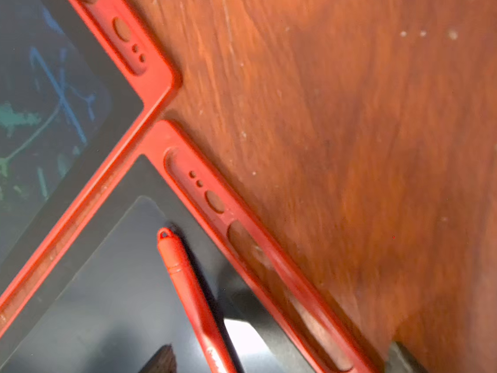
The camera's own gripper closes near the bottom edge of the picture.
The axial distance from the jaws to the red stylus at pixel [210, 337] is 1.0 cm.
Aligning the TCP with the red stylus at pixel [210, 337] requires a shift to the left.
